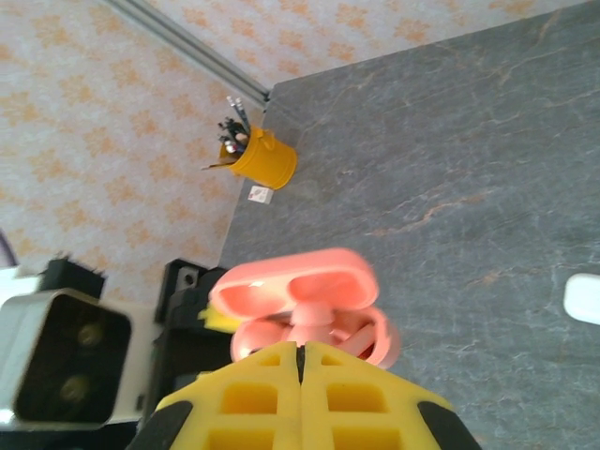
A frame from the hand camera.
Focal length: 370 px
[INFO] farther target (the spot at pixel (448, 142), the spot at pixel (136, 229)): spot at pixel (136, 229)
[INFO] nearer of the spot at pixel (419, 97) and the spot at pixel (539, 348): spot at pixel (539, 348)
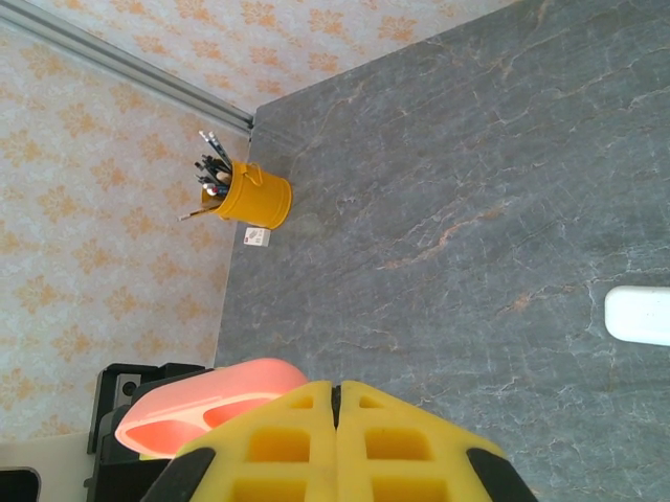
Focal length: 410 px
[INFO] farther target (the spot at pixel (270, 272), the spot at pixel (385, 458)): spot at pixel (270, 272)
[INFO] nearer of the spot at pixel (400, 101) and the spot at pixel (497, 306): spot at pixel (497, 306)
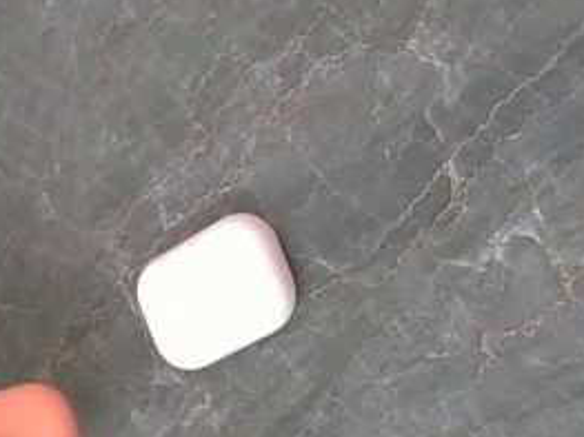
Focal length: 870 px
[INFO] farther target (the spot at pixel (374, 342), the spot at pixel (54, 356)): spot at pixel (54, 356)
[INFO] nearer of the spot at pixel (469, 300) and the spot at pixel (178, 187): spot at pixel (469, 300)
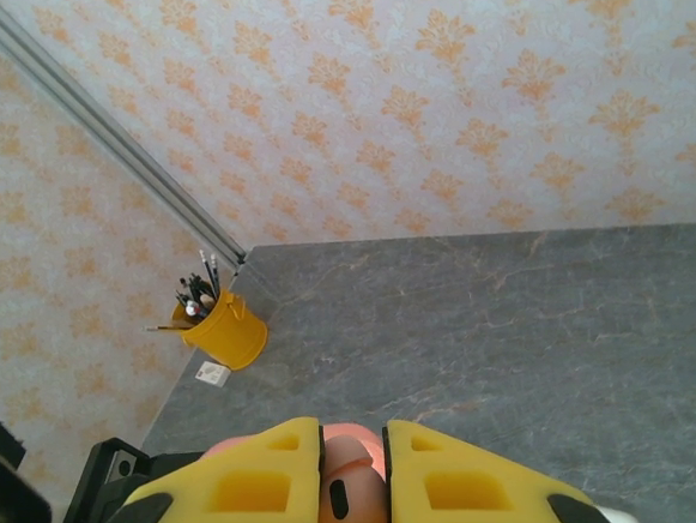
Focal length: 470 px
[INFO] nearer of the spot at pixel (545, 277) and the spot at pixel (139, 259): spot at pixel (545, 277)
